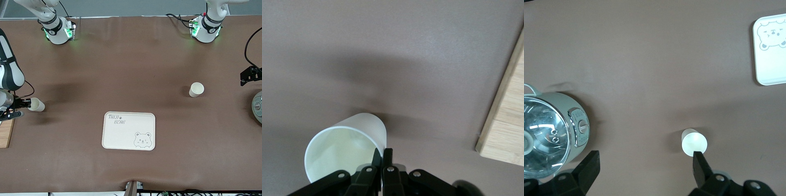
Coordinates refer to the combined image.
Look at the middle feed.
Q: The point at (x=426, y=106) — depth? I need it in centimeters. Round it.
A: Estimated at 21 cm.
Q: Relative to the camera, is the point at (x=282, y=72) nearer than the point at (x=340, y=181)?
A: Nope
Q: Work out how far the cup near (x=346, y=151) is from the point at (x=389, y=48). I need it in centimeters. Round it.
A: Roughly 14 cm.
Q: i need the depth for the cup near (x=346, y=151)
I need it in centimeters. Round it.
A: That's 20 cm.
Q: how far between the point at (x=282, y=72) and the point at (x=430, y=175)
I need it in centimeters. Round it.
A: Best guess: 22 cm.
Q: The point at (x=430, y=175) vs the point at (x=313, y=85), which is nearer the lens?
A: The point at (x=430, y=175) sits closer.
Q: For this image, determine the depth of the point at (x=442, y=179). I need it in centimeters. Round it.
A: Roughly 24 cm from the viewpoint.
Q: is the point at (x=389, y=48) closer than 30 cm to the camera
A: Yep
